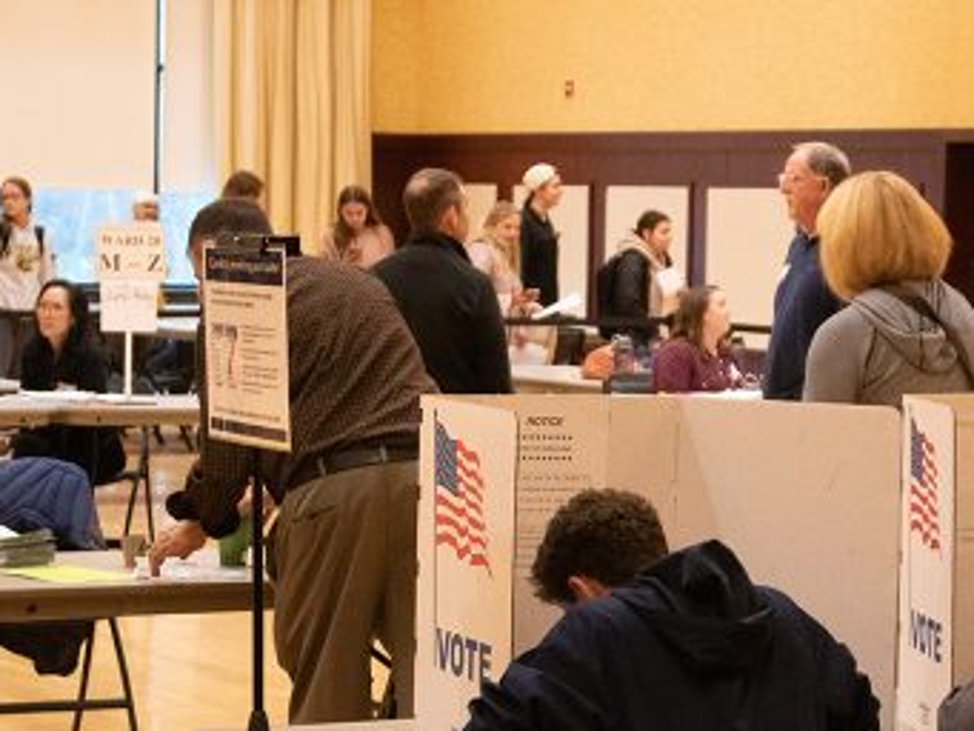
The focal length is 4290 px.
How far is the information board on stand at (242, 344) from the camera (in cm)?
549.2
